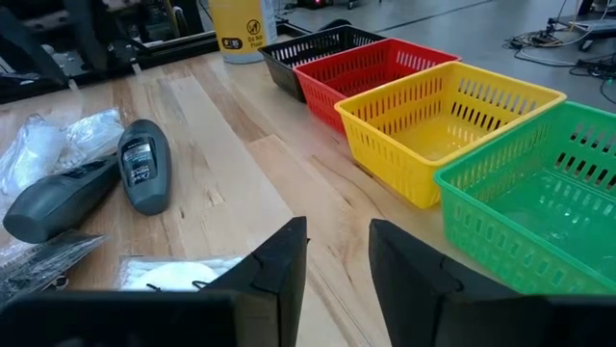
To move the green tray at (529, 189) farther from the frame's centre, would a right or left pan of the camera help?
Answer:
Left.
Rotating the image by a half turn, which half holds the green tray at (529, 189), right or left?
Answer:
Left.
